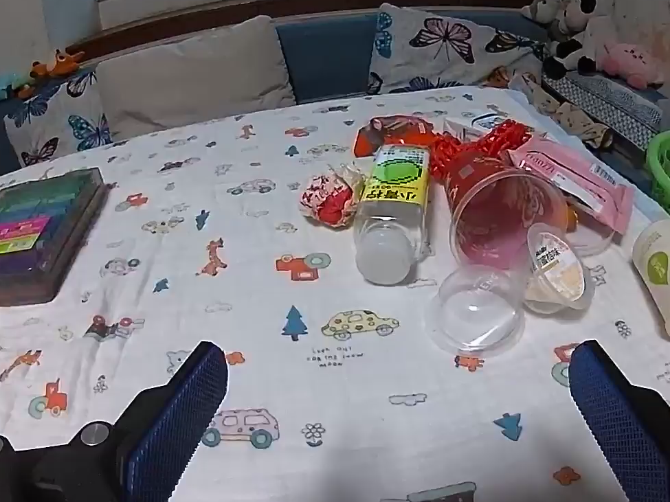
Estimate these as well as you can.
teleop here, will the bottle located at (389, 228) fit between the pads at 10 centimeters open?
Yep.
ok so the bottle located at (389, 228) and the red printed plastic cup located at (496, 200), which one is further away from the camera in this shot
The red printed plastic cup.
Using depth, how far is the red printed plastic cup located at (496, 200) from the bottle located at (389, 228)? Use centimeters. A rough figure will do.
12 centimeters.
